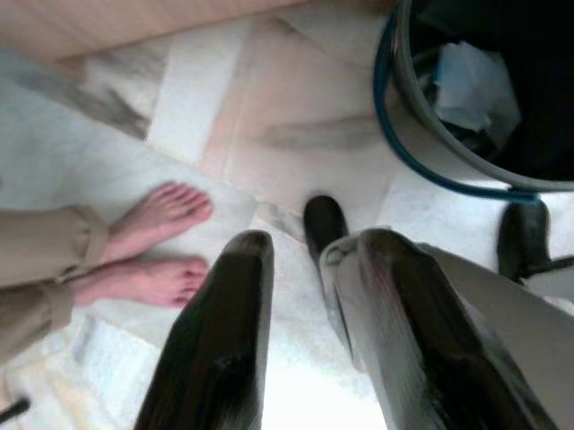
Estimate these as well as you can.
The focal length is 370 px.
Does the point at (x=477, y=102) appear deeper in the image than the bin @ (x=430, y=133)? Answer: Yep.
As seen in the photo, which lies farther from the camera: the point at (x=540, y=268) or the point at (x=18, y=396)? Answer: The point at (x=18, y=396).
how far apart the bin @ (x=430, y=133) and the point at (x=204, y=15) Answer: Around 0.391 m.
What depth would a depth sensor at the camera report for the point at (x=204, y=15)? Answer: Around 0.537 m.
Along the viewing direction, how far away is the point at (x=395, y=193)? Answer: Around 0.596 m.
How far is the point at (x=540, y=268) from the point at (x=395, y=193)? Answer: Around 0.251 m.
